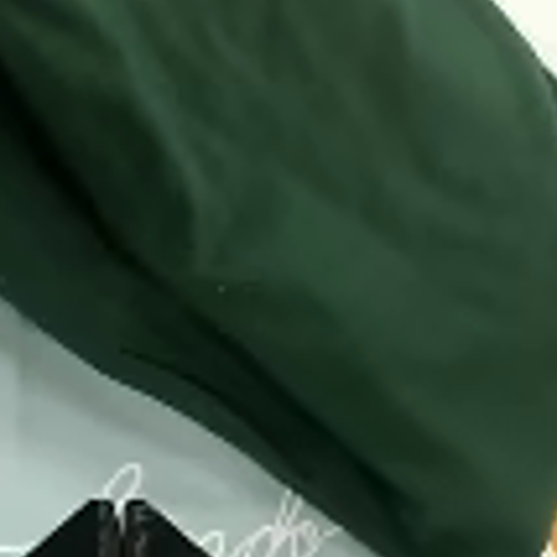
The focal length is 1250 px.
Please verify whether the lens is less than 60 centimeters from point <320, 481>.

Yes.

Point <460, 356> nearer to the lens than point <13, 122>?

No.

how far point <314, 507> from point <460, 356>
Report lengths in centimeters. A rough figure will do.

7 centimeters.

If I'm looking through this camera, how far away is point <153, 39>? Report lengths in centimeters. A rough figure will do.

36 centimeters.

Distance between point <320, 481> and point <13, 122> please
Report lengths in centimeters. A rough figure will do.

15 centimeters.

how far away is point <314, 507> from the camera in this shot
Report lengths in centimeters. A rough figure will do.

40 centimeters.

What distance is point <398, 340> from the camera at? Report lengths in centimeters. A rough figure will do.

40 centimeters.

